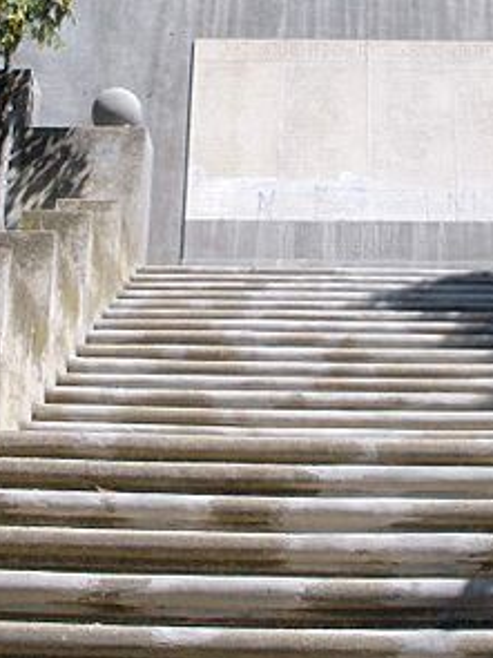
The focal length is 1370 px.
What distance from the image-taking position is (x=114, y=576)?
475cm

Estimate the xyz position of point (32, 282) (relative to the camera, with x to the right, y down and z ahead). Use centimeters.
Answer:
(-113, -25, 731)

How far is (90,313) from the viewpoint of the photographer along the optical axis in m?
8.31

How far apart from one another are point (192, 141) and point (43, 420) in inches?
222

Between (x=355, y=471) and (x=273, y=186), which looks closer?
(x=355, y=471)

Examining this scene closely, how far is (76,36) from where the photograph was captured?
1273 centimetres

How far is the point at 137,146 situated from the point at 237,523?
5.45m

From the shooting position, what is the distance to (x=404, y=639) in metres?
4.37

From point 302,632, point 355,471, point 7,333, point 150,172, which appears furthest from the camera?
point 150,172

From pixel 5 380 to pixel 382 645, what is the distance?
114 inches

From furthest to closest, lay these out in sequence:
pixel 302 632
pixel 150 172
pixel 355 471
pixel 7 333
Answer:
pixel 150 172 > pixel 7 333 > pixel 355 471 > pixel 302 632

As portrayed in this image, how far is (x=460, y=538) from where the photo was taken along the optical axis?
4902 millimetres

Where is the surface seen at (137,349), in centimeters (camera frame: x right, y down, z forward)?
(-62, 11, 787)

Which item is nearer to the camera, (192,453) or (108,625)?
(108,625)

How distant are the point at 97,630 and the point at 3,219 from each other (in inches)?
241

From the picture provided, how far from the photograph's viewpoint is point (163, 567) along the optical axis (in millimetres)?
4958

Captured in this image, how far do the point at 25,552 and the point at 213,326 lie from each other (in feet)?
10.9

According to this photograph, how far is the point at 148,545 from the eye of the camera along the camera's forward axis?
4.97 meters

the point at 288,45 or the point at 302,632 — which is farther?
the point at 288,45

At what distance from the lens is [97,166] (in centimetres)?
1014

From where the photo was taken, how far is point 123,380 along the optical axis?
738 centimetres

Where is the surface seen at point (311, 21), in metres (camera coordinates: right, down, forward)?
(0.60, -2.86, 12.54)

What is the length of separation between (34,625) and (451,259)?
7.69 meters
